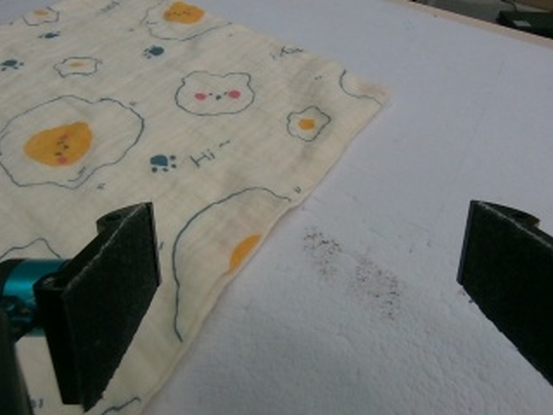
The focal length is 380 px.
the surface at (470,383) distance from the surface at (168,21) (meters)	0.326
the surface at (168,21)/the surface at (220,168) farther from lens	surface at (168,21)
the surface at (470,383) vs the surface at (37,78) farther	surface at (37,78)
the surface at (322,42) depth value (meters)	0.303
the surface at (2,161) camera depth (meters)	0.198
viewer distance to the surface at (104,111) (meters)	0.230
3D dist the surface at (220,168) to the surface at (322,42) (meters)	0.164
